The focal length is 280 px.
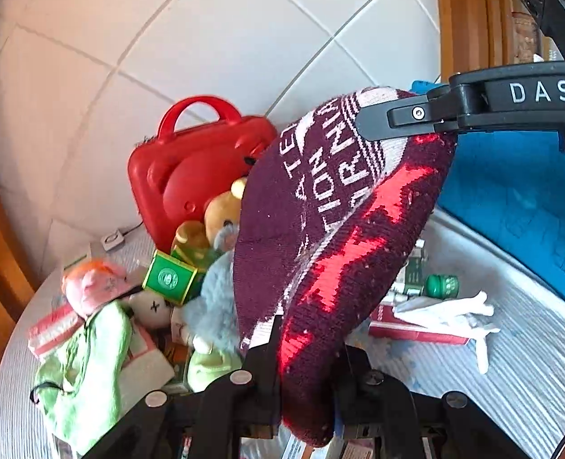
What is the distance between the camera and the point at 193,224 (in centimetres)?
43.1

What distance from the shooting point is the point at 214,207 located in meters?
0.43

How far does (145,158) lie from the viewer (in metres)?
0.43

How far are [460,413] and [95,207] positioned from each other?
82.1 centimetres

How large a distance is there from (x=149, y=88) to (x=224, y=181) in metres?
0.37

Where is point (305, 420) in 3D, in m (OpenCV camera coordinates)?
(0.007, 0.063, 0.075)

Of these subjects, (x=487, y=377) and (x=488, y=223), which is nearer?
(x=487, y=377)

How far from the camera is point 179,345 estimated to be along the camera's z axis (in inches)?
11.87

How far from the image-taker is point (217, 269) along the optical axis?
0.911 feet

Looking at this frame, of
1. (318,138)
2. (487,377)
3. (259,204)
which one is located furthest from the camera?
(487,377)

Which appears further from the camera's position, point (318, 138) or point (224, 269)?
point (224, 269)

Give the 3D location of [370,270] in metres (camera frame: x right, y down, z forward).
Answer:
(0.026, 0.012, 0.077)

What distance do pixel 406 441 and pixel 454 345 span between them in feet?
1.13

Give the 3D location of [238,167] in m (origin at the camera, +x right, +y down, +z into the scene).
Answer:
(-0.076, -0.108, 0.469)

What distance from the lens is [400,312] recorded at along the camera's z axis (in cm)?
33.0

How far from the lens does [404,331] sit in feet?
1.03

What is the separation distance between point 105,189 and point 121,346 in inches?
21.99

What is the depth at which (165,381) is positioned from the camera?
0.25m

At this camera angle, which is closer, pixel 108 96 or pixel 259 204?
pixel 259 204

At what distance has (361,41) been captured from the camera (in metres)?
0.69

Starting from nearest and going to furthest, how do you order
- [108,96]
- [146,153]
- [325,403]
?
[325,403] → [146,153] → [108,96]

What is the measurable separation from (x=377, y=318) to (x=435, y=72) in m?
1.00
